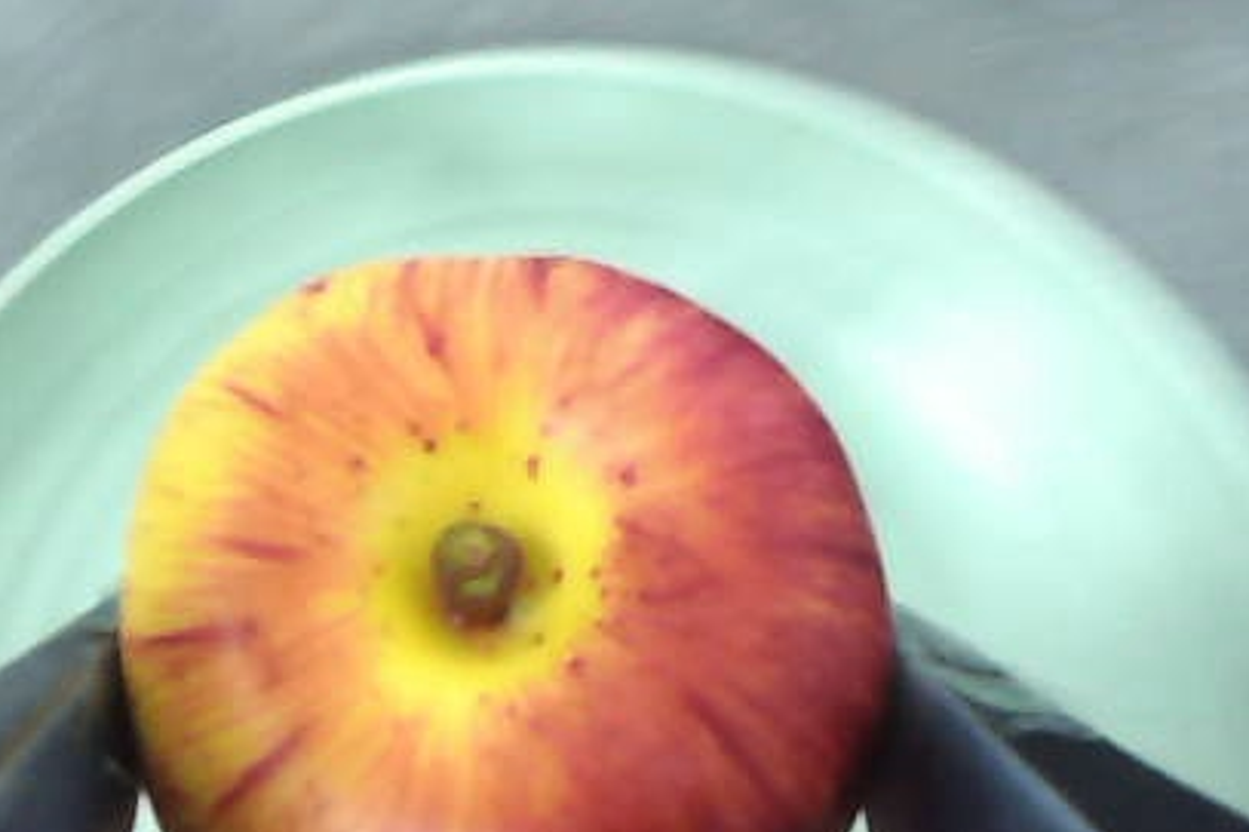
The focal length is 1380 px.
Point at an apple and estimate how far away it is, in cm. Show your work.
Pixel: (510, 646)
Endpoints: (126, 670), (884, 602)
Apparent span = √((884 − 126)² + (670 − 602)²) = 761 px
True span ≈ 5.9 cm
Distance = focal length × true span ÷ apparent span = 1380 × 5.9 ÷ 761 = 10.7 cm
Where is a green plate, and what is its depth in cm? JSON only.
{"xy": [1097, 501], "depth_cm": 20.0}
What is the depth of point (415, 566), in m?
0.103
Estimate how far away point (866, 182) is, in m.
0.222
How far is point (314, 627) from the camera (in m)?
0.101
